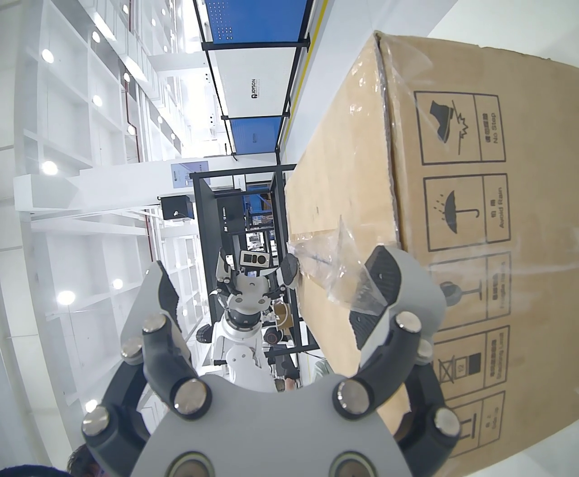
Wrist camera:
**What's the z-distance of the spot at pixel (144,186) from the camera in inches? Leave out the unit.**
137.2

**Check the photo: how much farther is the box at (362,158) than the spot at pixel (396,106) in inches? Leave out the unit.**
1.0

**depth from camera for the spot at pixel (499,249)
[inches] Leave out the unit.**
3.9

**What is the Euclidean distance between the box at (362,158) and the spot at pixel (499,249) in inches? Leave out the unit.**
3.1

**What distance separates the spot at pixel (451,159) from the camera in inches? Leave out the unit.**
3.6

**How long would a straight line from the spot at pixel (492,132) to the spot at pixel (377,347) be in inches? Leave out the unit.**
4.4

